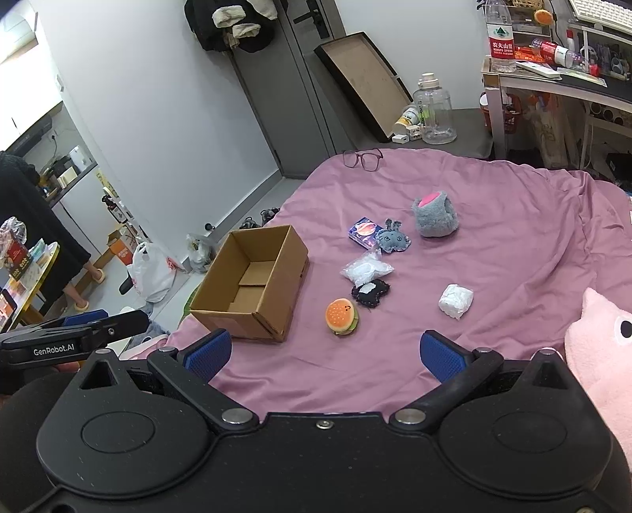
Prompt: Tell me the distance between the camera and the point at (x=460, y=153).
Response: 75.6 centimetres.

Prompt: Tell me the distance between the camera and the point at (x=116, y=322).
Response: 17.5 centimetres.

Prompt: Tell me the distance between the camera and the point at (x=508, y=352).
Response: 31.8 centimetres.

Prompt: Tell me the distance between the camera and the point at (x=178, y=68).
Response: 116.9 centimetres.

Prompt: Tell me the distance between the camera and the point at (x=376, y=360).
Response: 39.9 centimetres.

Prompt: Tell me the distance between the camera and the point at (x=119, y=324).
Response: 17.6 centimetres.

